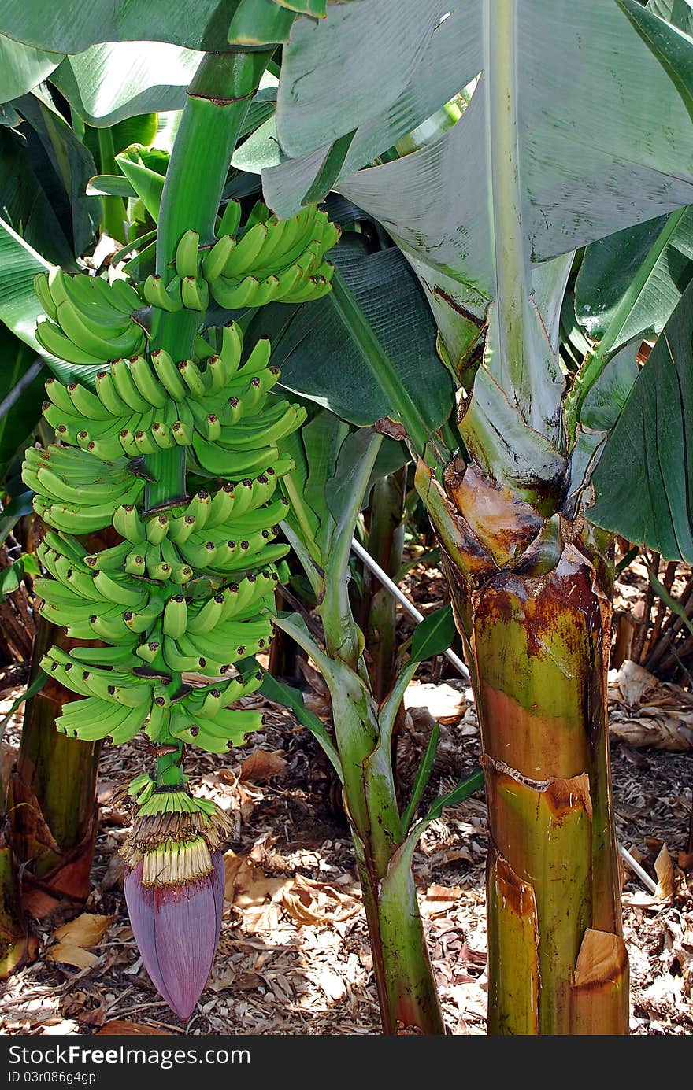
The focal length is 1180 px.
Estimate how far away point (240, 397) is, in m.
1.43
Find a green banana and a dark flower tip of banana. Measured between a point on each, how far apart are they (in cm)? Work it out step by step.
Green banana: at (124, 445), depth ≈ 133.7 cm
Dark flower tip of banana: at (177, 897), depth ≈ 136.3 cm
Offset in the image plane ≈ 52.6 cm
Depth offset = 136.3 - 133.7 = 2.6 cm
Distance = sqrt(offset in the image plane^2 + depth offset^2) = sqrt(52.6^2 + 2.6^2) = 52.7 cm
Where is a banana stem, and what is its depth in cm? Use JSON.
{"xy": [193, 214], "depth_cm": 131.3}
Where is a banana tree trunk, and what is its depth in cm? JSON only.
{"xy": [540, 753], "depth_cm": 178.3}
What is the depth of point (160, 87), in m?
1.68
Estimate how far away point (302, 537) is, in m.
2.33
